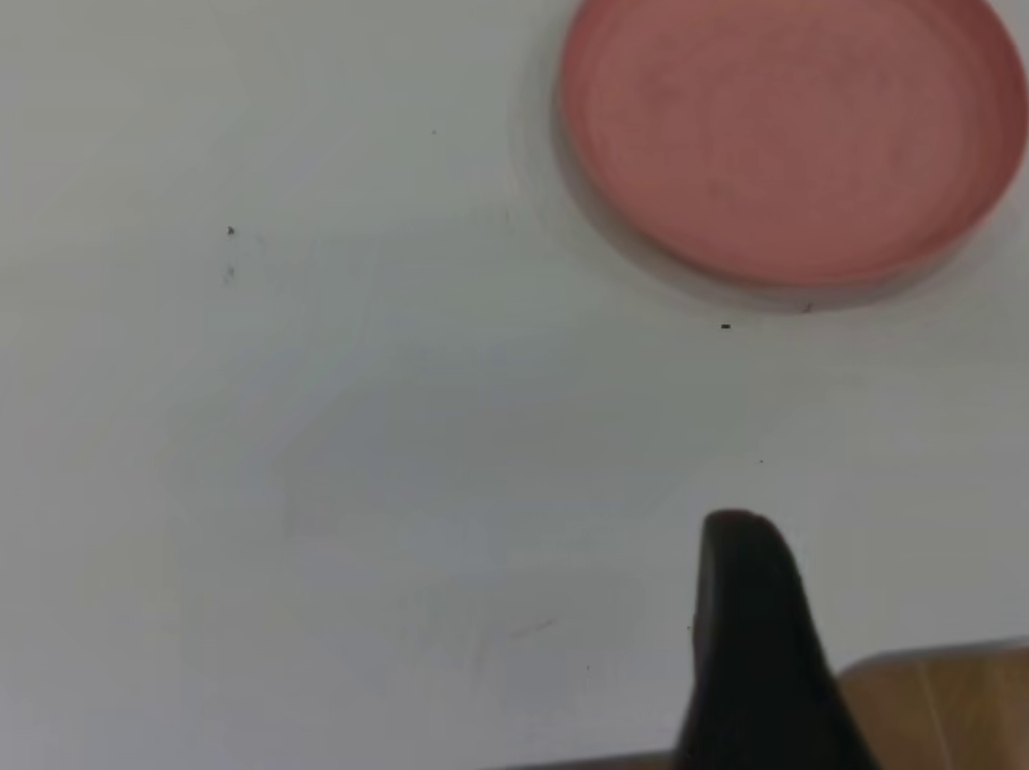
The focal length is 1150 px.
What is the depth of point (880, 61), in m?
0.531
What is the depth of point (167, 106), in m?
0.528
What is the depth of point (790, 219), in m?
0.494
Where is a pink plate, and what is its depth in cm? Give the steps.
Position in the image: (795, 95)
Edge pixels: (559, 100), (1028, 100)
Size in the image = 1028 - 559 = 469 px
True size ≈ 20.3 cm
Distance = focal length * true size / size in the image = 1150 * 20.3 / 469 = 49.8 cm
